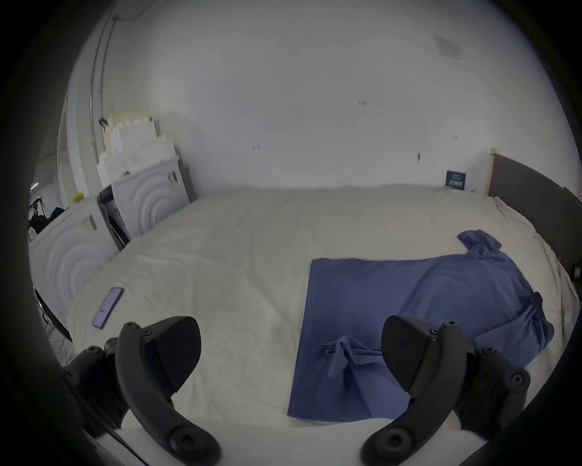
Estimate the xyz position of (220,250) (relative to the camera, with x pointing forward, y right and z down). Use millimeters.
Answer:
(482, -210, 51)

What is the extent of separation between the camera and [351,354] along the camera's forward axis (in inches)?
7.86

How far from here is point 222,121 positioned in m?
0.91

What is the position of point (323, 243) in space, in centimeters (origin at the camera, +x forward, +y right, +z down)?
(45.7, 8.6, 2.5)

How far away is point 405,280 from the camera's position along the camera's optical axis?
29.7 cm

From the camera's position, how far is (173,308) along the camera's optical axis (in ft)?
1.01

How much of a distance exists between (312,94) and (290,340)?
1061mm

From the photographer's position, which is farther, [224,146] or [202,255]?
[224,146]

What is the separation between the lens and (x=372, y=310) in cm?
26.2

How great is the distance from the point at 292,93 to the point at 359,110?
15.08 inches

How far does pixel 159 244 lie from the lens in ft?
1.83

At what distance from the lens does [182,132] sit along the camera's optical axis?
997 millimetres

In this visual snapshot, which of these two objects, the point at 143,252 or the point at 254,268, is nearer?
the point at 254,268

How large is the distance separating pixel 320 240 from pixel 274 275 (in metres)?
0.17

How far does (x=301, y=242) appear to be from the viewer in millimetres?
475

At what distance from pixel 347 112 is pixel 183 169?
1.26 m

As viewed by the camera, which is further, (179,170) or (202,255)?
(179,170)

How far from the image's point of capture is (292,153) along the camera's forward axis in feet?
3.11

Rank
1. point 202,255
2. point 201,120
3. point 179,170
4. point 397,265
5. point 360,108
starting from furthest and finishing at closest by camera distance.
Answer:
point 179,170 > point 201,120 > point 360,108 > point 202,255 > point 397,265

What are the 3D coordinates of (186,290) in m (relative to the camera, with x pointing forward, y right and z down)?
(0.354, -0.254, 0.137)

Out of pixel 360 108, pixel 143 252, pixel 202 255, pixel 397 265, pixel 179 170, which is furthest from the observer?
pixel 179 170

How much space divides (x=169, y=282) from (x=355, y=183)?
3.307ft

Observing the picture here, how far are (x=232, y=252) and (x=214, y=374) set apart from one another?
32.8 centimetres
